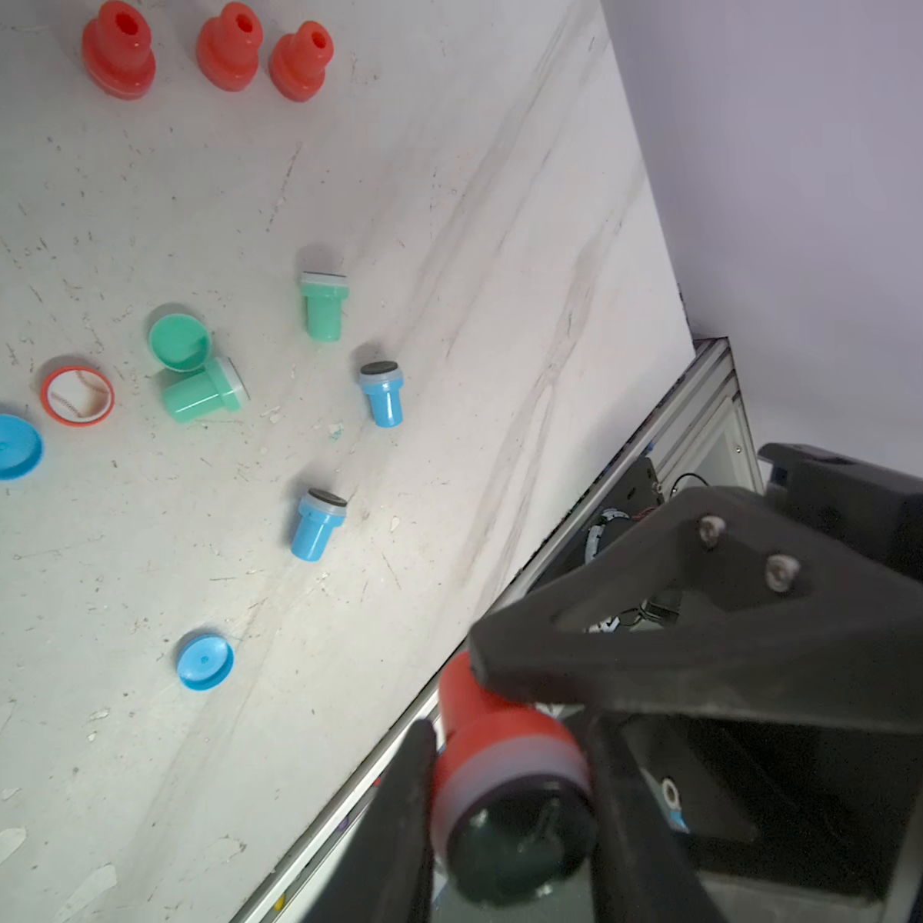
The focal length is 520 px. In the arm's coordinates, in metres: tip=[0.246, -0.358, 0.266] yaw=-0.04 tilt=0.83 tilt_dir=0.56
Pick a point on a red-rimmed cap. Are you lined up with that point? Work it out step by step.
Red-rimmed cap: at (78, 397)
Spot straight below the gripper: (207, 543)
Offset right in the image ≈ -0.052 m
Offset up in the image ≈ 0.070 m
Image right, in the arm's axes = (cos(yaw), sin(yaw)) = (cos(-0.04), sin(-0.04)) = (0.999, -0.040)
Image up, in the arm's axes = (-sin(yaw), cos(yaw)) = (0.040, 0.999)
Move = offset right × image right + offset up × image up = -0.052 × (0.999, -0.040) + 0.070 × (0.040, 0.999) = (-0.049, 0.072) m
Target = tip + move = (0.246, -0.358) + (-0.049, 0.072) = (0.197, -0.286) m
Length of the move = √((-0.049)² + 0.072²) = 0.087 m
Lined up (within 0.02 m)? 0.087 ≥ 0.02, so no
